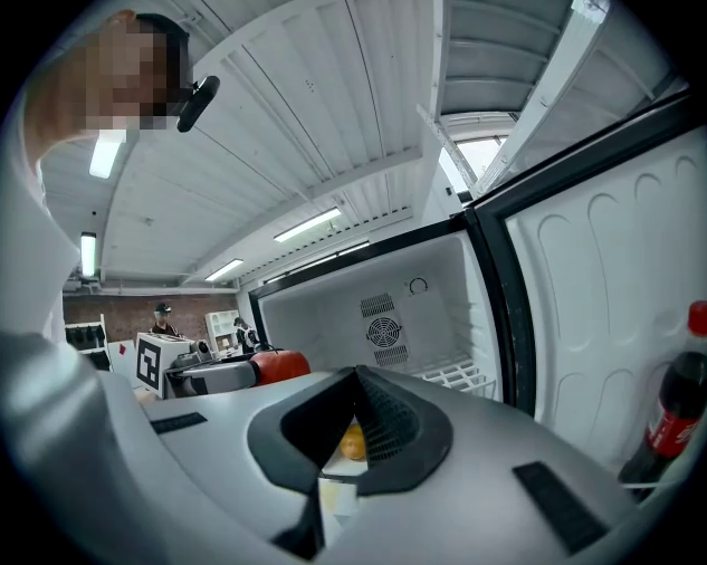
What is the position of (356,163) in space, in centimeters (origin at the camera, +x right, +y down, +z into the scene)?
(3.9, -156.2, 194.5)

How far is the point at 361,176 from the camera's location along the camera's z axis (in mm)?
2012

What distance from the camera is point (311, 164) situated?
5.756 ft

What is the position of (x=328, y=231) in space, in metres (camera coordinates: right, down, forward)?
(-0.536, -1.106, 3.566)

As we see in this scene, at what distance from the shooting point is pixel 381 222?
11.916 ft

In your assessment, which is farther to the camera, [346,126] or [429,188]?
[429,188]

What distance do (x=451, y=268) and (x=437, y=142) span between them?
224.9 centimetres

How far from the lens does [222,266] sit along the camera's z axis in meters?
2.825

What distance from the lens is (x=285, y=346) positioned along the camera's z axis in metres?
0.312

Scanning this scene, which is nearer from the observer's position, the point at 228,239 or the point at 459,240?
the point at 459,240

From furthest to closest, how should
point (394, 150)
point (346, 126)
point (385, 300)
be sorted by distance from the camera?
point (394, 150) → point (346, 126) → point (385, 300)

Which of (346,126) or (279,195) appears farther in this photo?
(279,195)

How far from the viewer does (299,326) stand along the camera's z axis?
0.374 m

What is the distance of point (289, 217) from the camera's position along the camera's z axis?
2.489 metres

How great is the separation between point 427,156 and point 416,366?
2487 mm

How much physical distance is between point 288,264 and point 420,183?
10.909ft

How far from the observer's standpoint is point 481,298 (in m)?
0.206

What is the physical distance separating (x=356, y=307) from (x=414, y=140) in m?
2.378

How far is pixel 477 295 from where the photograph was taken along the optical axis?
21.5cm

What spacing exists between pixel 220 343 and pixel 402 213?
5558 millimetres

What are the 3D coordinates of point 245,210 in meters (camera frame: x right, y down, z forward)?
(-1.579, -1.046, 2.112)

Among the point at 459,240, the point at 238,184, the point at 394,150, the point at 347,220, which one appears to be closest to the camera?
the point at 459,240

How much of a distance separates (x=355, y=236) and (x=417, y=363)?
3564 millimetres
